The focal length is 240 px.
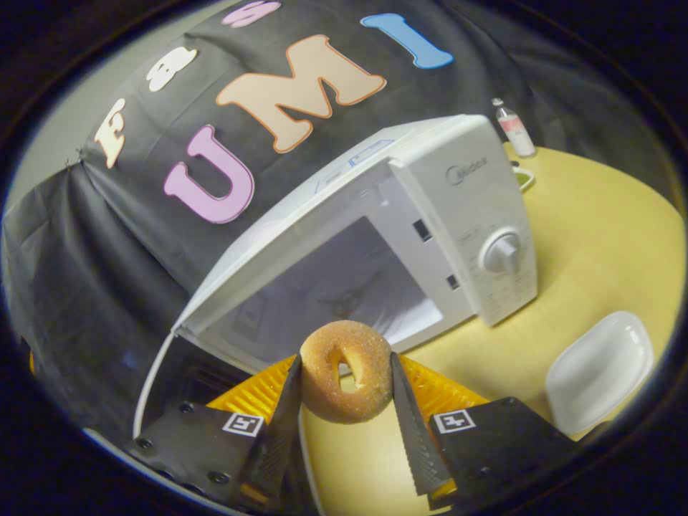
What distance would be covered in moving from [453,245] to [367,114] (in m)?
0.496

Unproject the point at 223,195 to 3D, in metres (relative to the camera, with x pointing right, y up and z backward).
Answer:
(-0.337, 0.201, -0.566)

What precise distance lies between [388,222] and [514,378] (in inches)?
9.28

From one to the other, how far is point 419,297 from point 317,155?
1.495 feet

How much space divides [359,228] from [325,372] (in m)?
0.120

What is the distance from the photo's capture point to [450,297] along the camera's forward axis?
22.7 centimetres

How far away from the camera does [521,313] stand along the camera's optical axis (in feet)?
0.726

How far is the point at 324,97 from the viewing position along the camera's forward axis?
0.433m

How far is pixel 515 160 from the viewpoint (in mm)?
434

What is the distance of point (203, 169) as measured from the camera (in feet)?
1.695

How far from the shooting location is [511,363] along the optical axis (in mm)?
184

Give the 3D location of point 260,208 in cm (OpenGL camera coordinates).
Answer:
(-23.1, 15.7, -59.6)

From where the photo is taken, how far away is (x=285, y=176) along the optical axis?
21.77 inches

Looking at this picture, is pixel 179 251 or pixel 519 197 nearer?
pixel 519 197

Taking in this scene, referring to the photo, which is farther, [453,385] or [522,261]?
[522,261]

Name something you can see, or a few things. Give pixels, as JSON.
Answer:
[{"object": "donut", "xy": [347, 373]}]

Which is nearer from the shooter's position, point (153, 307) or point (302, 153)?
point (302, 153)

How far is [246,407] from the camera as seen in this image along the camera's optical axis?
7.2 cm
